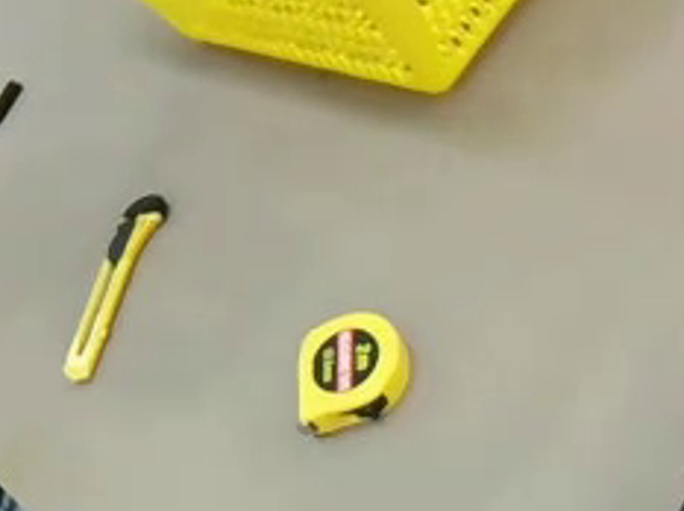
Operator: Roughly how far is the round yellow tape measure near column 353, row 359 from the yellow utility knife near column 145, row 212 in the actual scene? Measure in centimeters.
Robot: About 23.8 centimeters.
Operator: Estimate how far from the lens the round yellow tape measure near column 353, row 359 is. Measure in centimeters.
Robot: About 54.9 centimeters.
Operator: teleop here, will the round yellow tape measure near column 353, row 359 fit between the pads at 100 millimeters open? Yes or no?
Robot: Yes.
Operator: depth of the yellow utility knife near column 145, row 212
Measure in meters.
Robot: About 0.710 meters.
